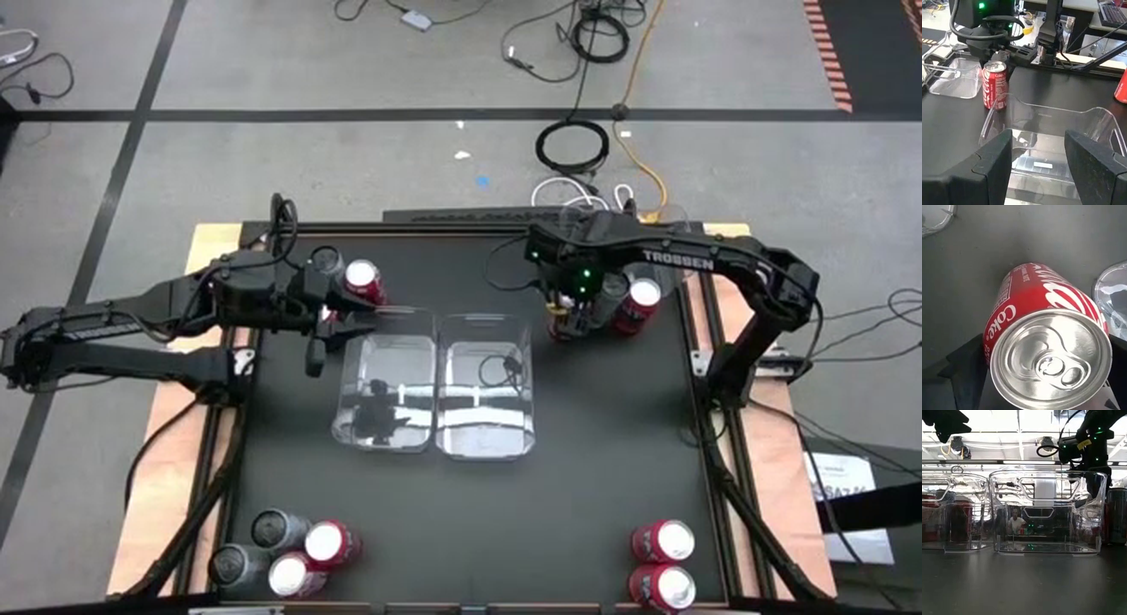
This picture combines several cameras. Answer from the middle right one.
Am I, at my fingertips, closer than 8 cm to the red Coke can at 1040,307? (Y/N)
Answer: Y
